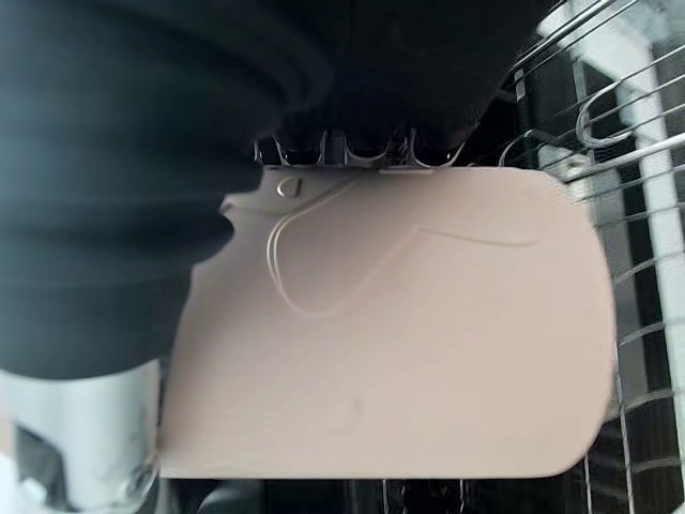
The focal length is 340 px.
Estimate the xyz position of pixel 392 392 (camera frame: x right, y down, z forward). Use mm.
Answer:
(16, 28, 81)

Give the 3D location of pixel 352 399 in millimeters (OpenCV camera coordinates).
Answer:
(6, 30, 80)

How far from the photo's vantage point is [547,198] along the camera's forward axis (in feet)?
0.287

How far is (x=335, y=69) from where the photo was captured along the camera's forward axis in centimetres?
6.1

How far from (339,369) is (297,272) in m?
0.025

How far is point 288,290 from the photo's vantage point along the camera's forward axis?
0.080m

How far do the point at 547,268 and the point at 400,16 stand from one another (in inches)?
2.59

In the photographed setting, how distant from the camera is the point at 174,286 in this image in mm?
61

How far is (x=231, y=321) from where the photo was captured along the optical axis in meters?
0.079

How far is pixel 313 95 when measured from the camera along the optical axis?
0.204 feet

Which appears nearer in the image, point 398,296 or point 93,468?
point 93,468

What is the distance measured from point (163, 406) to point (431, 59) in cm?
9.1

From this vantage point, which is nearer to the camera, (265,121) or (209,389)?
(265,121)

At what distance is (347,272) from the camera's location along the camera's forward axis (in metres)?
0.081

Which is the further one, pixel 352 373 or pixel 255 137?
pixel 352 373

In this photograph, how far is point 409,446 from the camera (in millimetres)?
81

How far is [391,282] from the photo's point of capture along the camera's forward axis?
82mm

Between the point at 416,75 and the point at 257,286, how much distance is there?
55 millimetres

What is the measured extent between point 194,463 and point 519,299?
86 millimetres

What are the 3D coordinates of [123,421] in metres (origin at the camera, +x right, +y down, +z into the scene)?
(-0.037, 0.027, 0.063)

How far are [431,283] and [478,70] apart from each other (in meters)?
0.045
